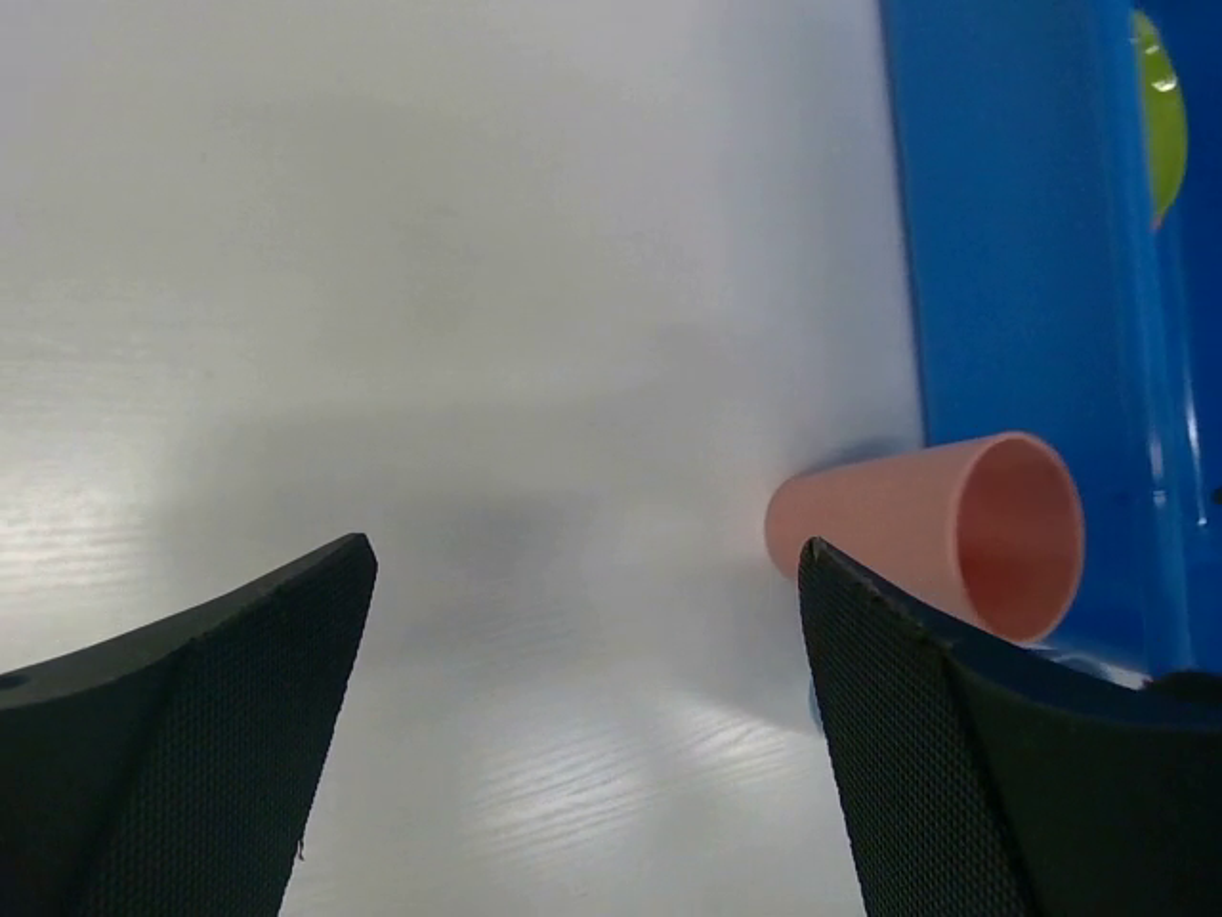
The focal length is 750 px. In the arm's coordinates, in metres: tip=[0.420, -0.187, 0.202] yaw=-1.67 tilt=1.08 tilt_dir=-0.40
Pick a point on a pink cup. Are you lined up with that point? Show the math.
Pink cup: pixel (936, 528)
Going straight down, the gripper lands at: (382, 549)
Offset right in the picture ~ 0.181 m
Offset up in the picture ~ 0.009 m
Picture right, in the arm's axes = (cos(yaw), sin(yaw)) = (cos(-1.67), sin(-1.67)) = (-0.099, -0.995)
Picture up, in the arm's axes = (-sin(yaw), cos(yaw)) = (0.995, -0.099)
Move = offset right * picture right + offset up * picture up = 0.181 * (-0.099, -0.995) + 0.009 * (0.995, -0.099) = (-0.009, -0.181) m
Target = tip + move = (0.420, -0.187) + (-0.009, -0.181) = (0.411, -0.368) m
Length of the move = sqrt((-0.009)**2 + (-0.181)**2) = 0.181 m
Lined up (within 0.02 m)? 0.181 >= 0.02, so no
